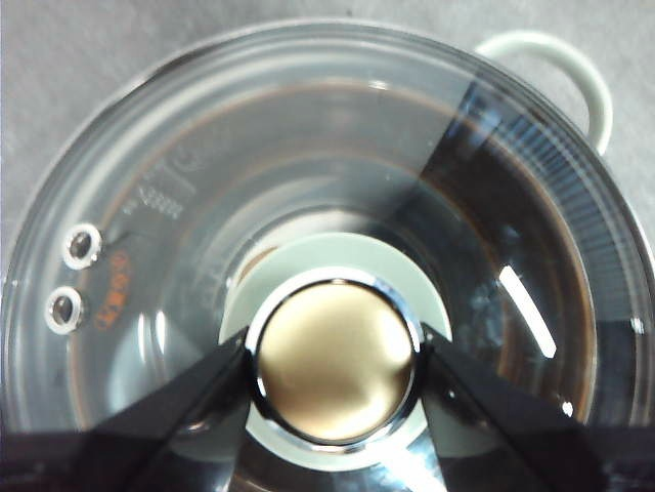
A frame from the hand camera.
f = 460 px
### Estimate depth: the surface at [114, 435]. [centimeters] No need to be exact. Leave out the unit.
8

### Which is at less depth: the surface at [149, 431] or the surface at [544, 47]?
surface at [149, 431]

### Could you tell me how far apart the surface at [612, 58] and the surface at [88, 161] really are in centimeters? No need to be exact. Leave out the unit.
34

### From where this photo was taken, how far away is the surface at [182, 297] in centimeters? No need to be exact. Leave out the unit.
23

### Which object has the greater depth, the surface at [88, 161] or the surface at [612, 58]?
surface at [612, 58]

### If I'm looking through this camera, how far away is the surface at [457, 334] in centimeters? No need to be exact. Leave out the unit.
23

